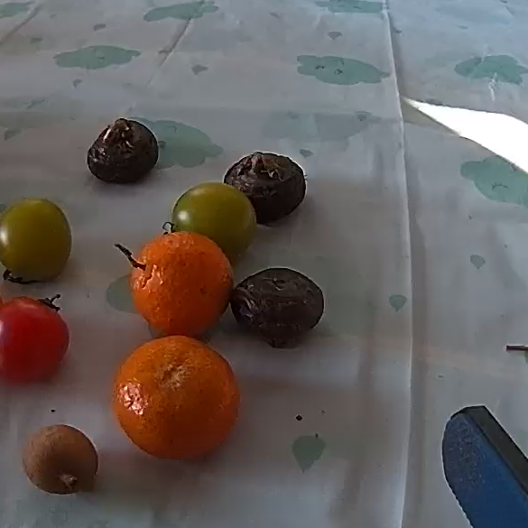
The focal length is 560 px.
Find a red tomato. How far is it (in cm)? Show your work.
Pixel: (31, 336)
Endpoints: (27, 298), (27, 380)
Size in the image = 380 - 298 = 82 px
Actual size ~ 3.2 cm
Distance from the camera = focal length * actual size / size in the image = 560 * 3.2 / 82 = 21.9 cm
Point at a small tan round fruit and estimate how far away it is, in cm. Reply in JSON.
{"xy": [60, 458], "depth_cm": 16.7}
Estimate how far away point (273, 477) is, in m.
0.178
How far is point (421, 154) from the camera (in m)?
0.297
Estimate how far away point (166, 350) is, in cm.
18.2
